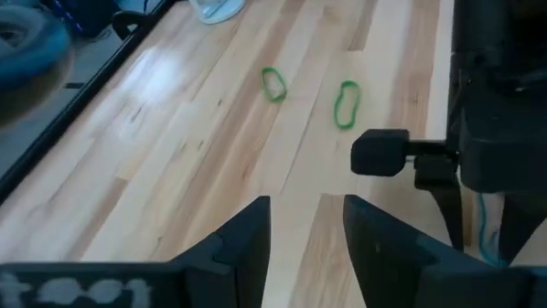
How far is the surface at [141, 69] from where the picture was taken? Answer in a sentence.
The estimated depth of the surface at [141, 69] from the camera is 583 millimetres.
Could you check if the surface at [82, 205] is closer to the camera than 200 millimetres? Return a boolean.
false
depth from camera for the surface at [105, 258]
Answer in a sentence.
The surface at [105, 258] has a depth from the camera of 346 millimetres.
